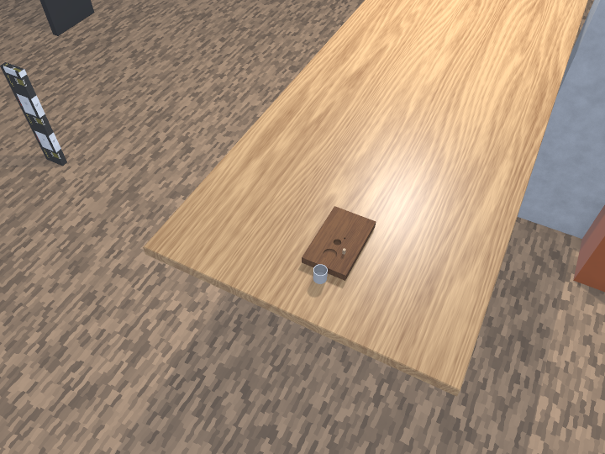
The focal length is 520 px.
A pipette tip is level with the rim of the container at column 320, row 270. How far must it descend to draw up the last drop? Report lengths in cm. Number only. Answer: 2.8
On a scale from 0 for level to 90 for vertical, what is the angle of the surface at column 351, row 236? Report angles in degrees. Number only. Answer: 0
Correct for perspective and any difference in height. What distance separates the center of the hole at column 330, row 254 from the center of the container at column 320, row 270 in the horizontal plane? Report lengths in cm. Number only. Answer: 5.6
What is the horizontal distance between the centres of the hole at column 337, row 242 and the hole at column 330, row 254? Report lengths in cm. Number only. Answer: 3.8
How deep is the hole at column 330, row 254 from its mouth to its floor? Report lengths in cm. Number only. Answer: 0.5
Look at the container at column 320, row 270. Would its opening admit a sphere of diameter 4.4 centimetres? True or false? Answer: false
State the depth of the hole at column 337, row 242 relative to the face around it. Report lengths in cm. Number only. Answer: 0.9
